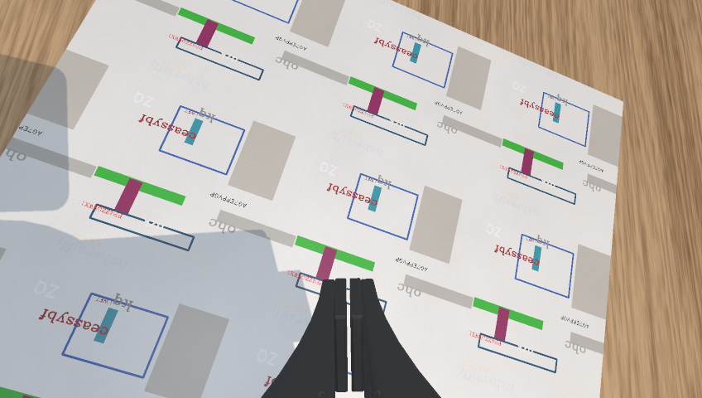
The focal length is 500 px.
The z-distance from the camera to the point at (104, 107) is 16cm.
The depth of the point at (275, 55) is 18cm.
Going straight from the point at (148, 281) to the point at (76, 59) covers 8cm.
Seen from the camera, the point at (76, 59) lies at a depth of 16cm.
